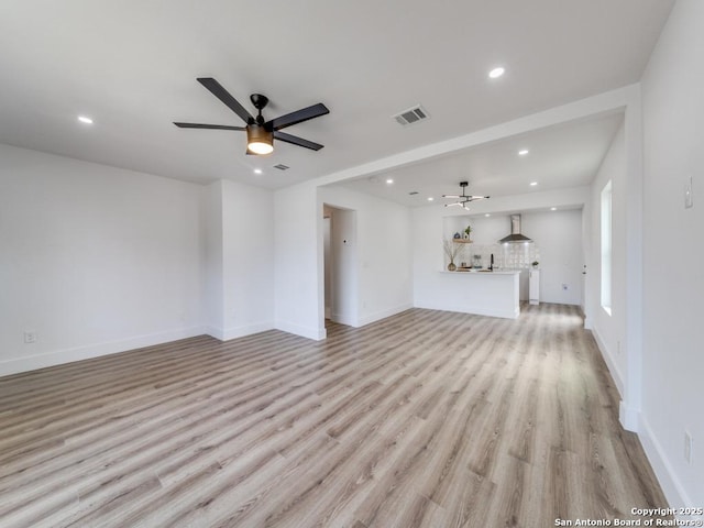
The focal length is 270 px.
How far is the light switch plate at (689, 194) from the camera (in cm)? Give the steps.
Opposite edges: (688, 177), (688, 208)
Actual size ~ 15.8 cm
Size in the image = 208 - 177 = 31 px
Distance = focal length * actual size / size in the image = 270 * 15.8 / 31 = 137.6 cm
